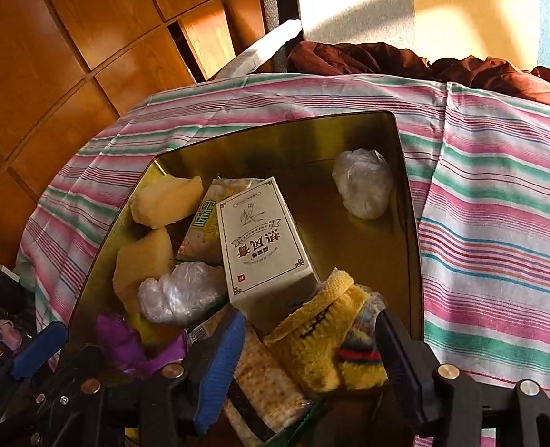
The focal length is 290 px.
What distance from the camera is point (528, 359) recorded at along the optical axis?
118mm

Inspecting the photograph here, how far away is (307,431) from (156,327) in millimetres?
146

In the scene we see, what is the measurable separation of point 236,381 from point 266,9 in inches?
46.01

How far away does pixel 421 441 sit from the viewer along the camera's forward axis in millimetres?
121

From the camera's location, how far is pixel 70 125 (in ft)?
2.354

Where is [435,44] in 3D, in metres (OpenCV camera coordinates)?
(0.448, -0.536, 0.645)

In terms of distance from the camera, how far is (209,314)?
0.673 feet

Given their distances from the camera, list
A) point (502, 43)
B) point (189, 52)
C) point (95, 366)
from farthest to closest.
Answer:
1. point (189, 52)
2. point (502, 43)
3. point (95, 366)

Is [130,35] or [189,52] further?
[189,52]

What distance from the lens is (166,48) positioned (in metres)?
0.950

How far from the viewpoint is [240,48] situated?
1296 millimetres

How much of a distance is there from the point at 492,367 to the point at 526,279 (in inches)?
2.85

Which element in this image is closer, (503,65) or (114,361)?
(114,361)

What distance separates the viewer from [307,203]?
26.5 centimetres

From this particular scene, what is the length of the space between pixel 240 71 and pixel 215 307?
0.629 meters

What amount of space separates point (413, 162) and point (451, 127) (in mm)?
84

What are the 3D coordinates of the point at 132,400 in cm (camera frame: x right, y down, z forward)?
(-4.4, 5.1, 6.8)

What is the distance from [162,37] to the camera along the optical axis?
3.011 feet

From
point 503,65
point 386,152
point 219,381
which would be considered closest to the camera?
point 219,381

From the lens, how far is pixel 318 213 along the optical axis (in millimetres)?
253

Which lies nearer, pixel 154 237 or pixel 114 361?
pixel 114 361

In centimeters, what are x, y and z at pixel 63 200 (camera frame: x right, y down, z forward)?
(-47.5, -5.5, 52.8)

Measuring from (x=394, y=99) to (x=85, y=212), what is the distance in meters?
0.507
